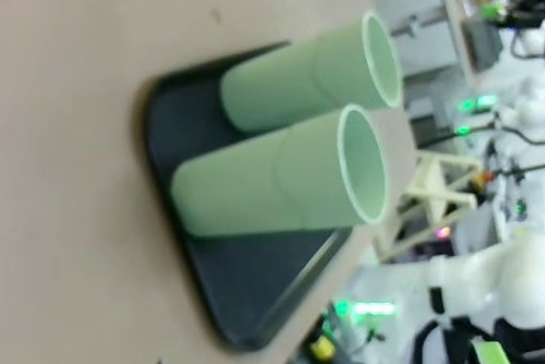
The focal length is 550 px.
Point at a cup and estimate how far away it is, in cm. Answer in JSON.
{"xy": [312, 176], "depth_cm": 36.7}
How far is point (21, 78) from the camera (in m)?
0.337
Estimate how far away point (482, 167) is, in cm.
243.6
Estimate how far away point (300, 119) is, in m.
0.504
